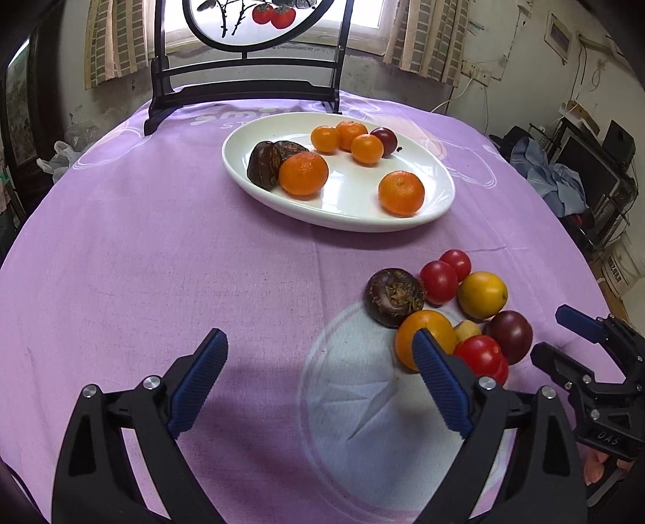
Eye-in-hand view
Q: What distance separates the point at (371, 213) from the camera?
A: 21.9 centimeters
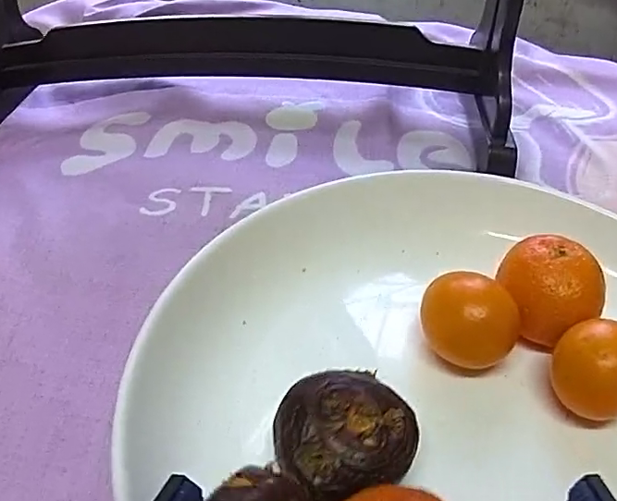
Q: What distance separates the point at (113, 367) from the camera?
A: 20.8 centimeters
